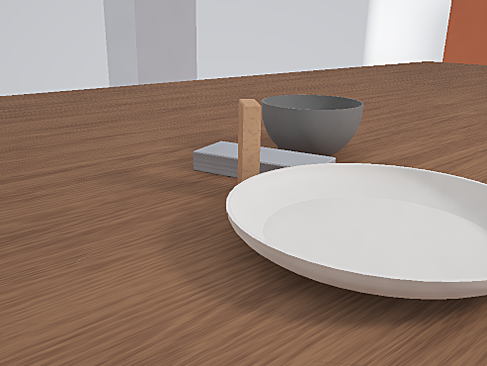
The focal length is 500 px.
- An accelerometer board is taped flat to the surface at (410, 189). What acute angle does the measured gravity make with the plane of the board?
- 55 degrees
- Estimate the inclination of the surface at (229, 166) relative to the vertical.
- 0 degrees
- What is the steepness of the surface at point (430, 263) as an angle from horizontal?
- 0 degrees
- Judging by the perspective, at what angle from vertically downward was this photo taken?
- 72 degrees
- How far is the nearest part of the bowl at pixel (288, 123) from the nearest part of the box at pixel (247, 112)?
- 6.5 cm
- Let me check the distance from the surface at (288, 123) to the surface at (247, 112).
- 9.4 cm
